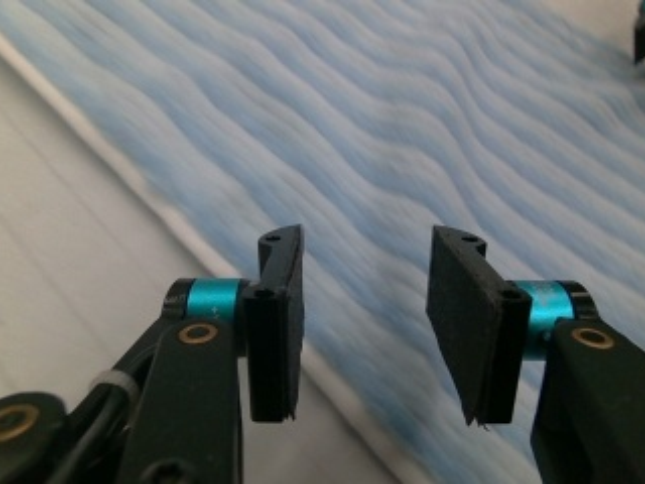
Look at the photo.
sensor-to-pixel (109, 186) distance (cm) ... 13.6
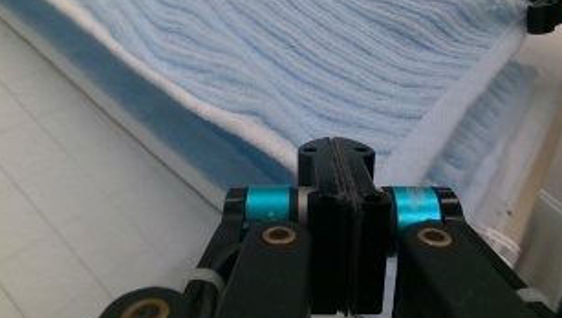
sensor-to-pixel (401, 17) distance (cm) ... 27.0
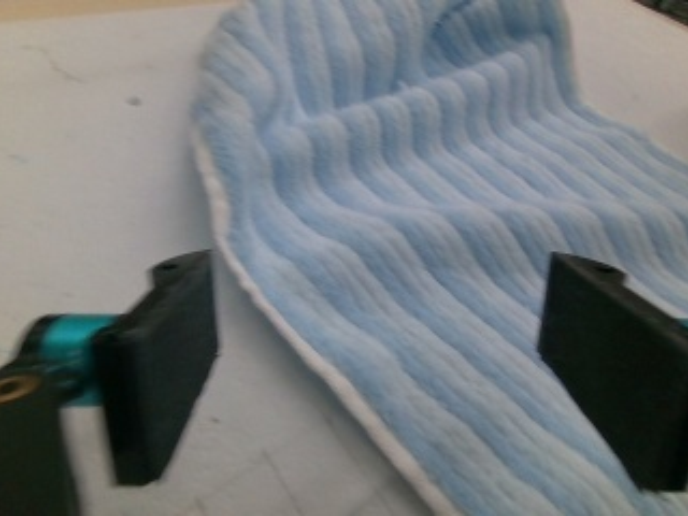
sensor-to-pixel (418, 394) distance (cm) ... 14.3
